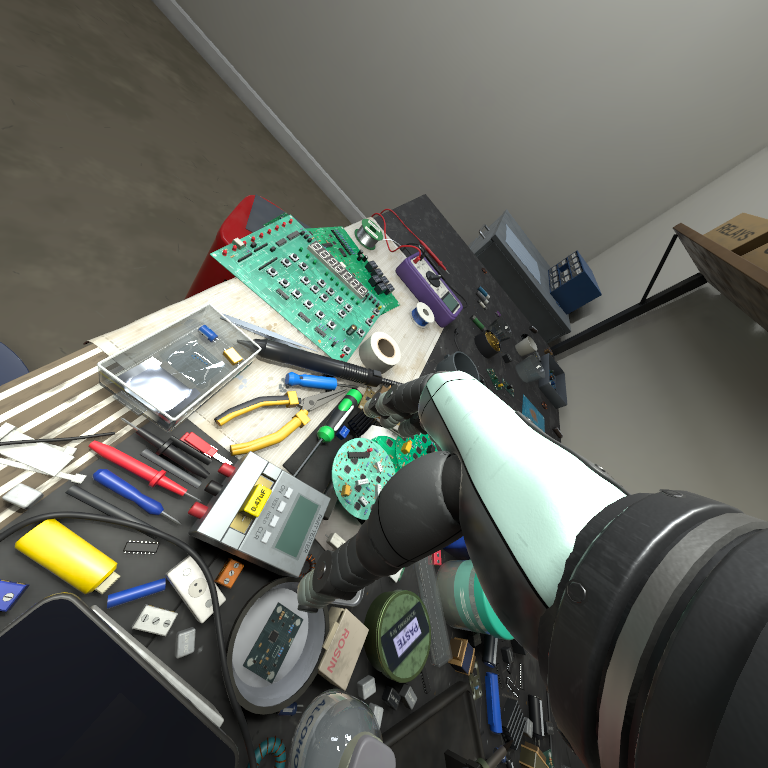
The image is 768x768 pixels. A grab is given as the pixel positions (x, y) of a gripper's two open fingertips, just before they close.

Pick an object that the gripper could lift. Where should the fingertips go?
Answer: [[409, 304], [429, 330]]

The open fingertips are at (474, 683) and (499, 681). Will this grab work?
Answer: Yes

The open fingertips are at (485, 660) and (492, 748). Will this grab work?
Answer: No

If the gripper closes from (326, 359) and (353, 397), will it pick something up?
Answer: No

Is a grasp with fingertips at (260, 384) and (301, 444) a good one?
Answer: Yes

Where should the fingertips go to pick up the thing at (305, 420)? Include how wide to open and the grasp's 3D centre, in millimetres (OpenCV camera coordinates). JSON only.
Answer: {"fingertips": [[272, 390], [301, 435]], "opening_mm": 64, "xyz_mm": [-115, 35, 349]}

